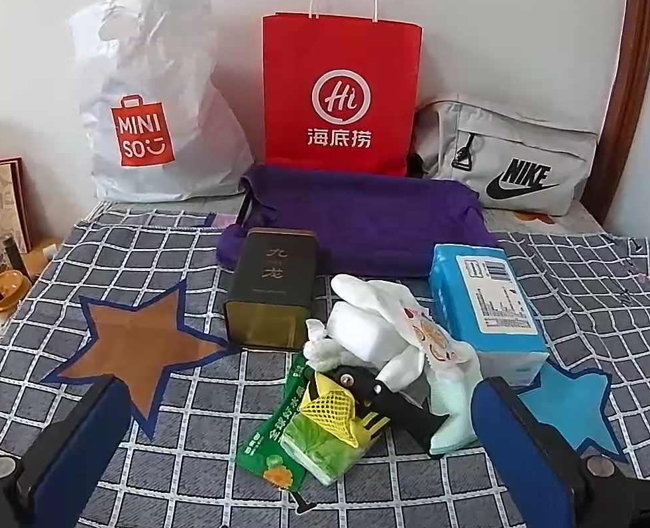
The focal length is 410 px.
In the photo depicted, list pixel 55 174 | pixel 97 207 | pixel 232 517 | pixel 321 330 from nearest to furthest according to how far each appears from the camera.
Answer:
pixel 232 517 < pixel 321 330 < pixel 97 207 < pixel 55 174

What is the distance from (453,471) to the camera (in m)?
0.29

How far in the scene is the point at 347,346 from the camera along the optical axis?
0.31 m

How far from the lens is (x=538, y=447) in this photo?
0.244 feet

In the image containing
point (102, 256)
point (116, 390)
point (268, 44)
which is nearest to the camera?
point (116, 390)

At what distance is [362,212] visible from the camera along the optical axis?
594mm

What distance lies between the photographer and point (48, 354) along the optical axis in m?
0.34

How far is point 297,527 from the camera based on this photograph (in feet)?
0.82

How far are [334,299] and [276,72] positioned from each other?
1.108 ft

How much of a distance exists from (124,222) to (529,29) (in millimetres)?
777

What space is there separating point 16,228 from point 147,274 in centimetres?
54.1

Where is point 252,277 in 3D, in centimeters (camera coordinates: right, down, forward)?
(-6.7, 1.3, 37.6)

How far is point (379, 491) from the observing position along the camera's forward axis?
0.922ft

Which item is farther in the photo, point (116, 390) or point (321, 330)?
point (321, 330)

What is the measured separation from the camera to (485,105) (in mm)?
584

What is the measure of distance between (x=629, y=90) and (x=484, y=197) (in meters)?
0.46

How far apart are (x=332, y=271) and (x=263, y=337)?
0.13m

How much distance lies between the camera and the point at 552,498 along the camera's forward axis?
2.51 inches

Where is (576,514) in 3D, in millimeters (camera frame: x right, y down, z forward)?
(49, 47, 56)

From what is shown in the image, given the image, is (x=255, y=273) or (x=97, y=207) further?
(x=97, y=207)

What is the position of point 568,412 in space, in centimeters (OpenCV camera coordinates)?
(24.3, 14.5, 33.2)

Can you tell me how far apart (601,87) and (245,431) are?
2.981ft
